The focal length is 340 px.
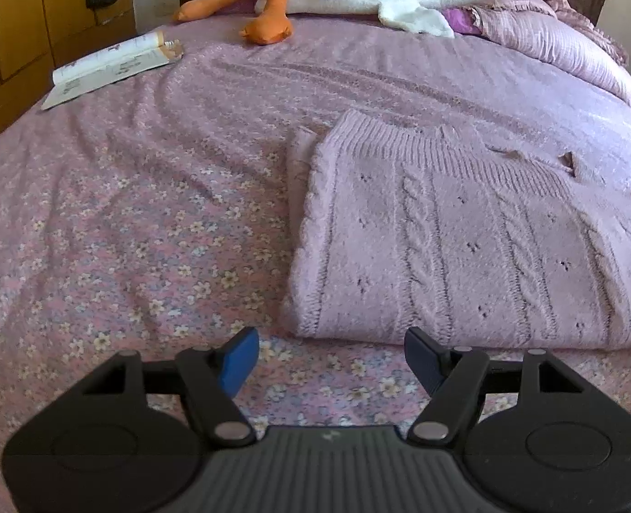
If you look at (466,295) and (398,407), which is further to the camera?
(466,295)

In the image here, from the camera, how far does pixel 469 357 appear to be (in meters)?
0.090

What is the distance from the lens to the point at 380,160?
0.264m

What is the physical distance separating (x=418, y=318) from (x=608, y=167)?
463 millimetres

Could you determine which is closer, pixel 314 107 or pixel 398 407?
pixel 398 407

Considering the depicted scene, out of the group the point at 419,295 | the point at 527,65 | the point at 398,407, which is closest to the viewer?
the point at 398,407

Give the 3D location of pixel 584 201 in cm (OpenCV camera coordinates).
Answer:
(25.9, -5.3, 24.9)

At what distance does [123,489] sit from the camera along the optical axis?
4.0 centimetres

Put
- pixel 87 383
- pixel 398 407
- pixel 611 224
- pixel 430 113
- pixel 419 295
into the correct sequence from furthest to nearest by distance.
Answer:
pixel 430 113, pixel 611 224, pixel 419 295, pixel 398 407, pixel 87 383

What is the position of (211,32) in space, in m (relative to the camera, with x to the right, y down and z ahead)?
(-0.254, -0.527, 0.651)

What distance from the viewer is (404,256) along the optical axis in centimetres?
20.0

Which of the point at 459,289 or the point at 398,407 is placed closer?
the point at 398,407

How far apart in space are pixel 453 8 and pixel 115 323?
1.147m

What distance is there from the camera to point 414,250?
20.5cm

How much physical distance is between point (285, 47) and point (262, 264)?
524 mm

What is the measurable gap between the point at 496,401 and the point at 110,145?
40.1cm

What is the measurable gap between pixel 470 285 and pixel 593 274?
11.2 cm

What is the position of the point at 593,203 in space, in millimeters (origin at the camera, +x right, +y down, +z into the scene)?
(275, -52, 251)

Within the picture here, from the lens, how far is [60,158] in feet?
0.959

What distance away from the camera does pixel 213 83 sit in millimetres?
421

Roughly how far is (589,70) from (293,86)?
3.668 feet

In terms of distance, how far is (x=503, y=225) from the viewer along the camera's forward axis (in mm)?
223

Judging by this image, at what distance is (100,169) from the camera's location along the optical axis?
10.93 inches
